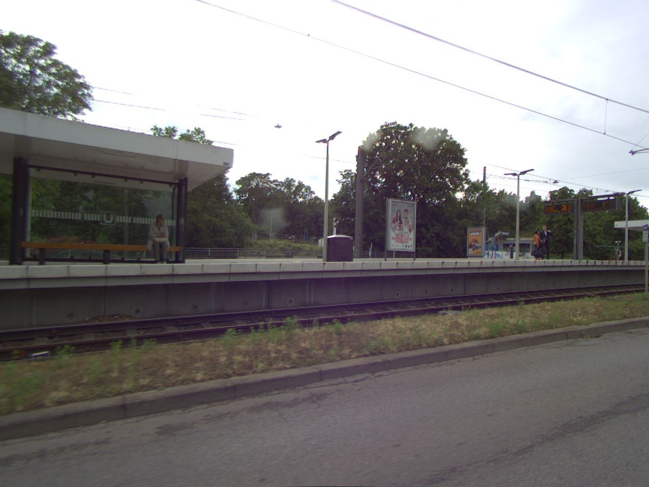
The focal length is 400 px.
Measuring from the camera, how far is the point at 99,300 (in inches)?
325

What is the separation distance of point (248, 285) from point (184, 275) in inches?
69.0

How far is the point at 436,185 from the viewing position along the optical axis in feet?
138

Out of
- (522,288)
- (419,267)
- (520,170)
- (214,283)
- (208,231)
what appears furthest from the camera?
(208,231)

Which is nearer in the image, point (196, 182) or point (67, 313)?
point (67, 313)

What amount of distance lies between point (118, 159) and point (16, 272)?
4.21 metres

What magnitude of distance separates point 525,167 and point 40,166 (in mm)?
18658

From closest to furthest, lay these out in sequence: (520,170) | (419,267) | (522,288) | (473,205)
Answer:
(419,267), (522,288), (520,170), (473,205)

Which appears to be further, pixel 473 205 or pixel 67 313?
pixel 473 205

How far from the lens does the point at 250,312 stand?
857 cm

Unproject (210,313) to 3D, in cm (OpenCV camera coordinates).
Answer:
(-263, 156, 931)

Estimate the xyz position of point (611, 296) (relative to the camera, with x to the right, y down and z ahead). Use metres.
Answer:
(8.13, 1.44, 11.13)

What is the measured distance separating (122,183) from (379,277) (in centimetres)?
840

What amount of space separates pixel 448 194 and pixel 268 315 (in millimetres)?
36509

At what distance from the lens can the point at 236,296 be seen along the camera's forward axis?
9669mm

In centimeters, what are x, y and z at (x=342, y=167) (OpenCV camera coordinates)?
(194, -782, 4292)

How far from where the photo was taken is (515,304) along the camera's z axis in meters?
8.99

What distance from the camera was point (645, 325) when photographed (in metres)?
8.28

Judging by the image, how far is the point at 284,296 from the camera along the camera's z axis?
405 inches

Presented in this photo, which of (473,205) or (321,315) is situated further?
(473,205)

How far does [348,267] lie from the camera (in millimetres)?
10537

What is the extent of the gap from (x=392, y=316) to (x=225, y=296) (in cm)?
429

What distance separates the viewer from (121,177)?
413 inches
